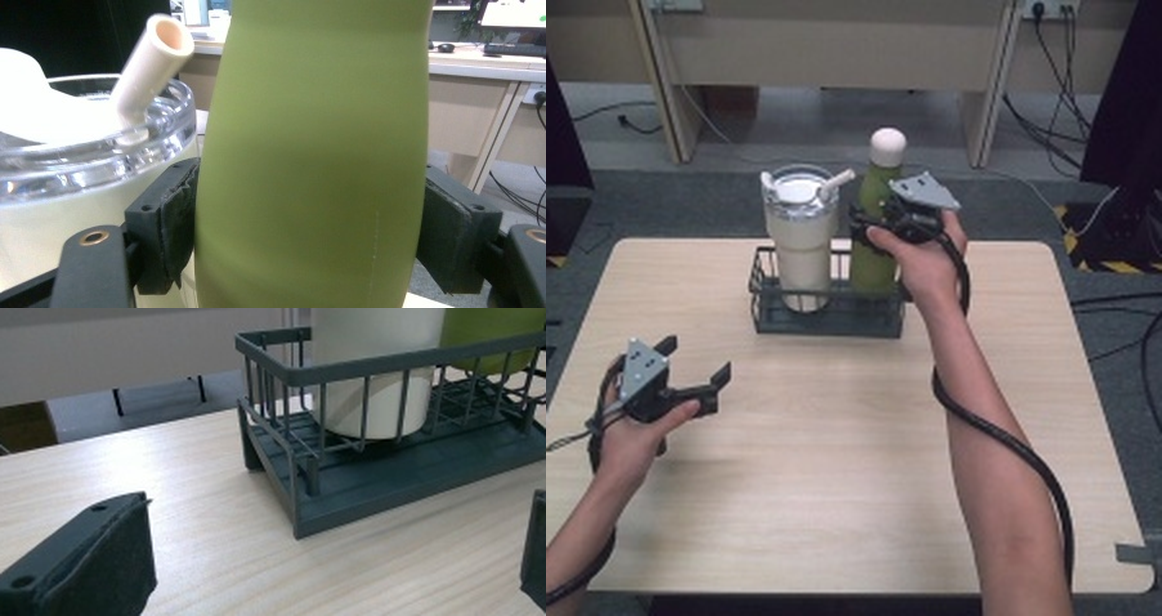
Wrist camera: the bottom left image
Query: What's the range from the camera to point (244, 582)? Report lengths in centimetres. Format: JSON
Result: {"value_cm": 22.6}
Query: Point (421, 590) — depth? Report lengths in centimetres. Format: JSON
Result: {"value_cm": 21.2}
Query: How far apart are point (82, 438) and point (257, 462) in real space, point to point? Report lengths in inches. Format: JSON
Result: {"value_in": 71.6}
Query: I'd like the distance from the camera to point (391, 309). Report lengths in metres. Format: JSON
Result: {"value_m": 0.221}
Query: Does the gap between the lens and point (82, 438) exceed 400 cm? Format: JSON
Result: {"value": false}
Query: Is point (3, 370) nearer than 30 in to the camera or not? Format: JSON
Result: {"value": false}
